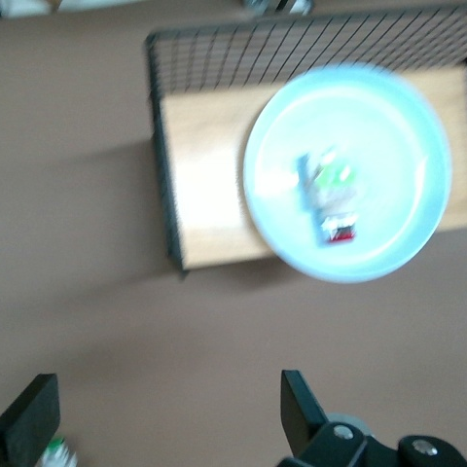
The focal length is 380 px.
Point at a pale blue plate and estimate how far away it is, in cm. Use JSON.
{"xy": [360, 109], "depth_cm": 34.1}
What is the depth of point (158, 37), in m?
0.259
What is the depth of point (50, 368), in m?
0.474
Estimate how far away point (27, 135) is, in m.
0.467
